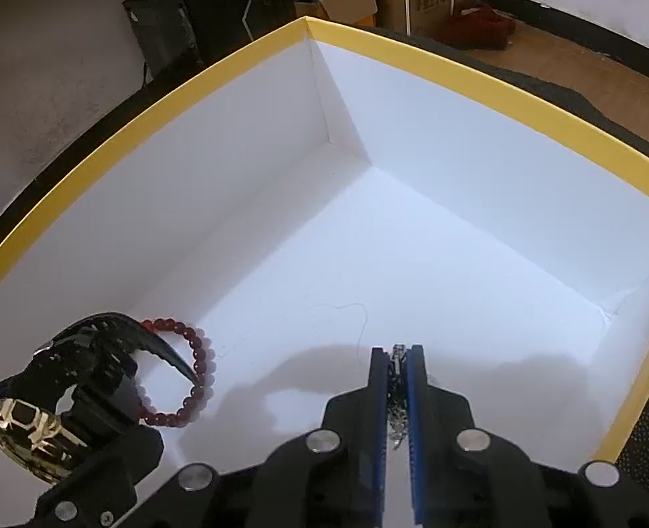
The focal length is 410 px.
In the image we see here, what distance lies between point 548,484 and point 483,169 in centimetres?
16.9

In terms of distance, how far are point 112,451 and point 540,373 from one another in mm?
196

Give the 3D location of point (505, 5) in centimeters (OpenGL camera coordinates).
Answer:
(63.8, 98.8, -121.1)

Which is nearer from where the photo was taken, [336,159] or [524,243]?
[524,243]

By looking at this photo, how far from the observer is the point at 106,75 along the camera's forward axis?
40.63 inches

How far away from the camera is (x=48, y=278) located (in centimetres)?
19.4

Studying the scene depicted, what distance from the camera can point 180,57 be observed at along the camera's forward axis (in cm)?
91.5

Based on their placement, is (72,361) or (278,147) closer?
(72,361)

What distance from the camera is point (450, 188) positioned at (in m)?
0.233

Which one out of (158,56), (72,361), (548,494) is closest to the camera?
(548,494)

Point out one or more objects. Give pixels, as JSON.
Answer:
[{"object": "red bead bracelet", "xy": [199, 356]}, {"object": "silver chain", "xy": [396, 390]}]

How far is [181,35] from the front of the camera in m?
0.838

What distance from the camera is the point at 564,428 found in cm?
16.0

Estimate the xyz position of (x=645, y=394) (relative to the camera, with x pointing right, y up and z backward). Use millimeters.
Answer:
(84, -36, -81)

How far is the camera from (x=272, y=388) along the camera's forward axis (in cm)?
21.2

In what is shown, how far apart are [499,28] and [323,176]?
46.50 inches

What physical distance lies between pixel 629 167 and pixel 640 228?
3.0cm

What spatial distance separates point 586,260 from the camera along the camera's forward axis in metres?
0.180
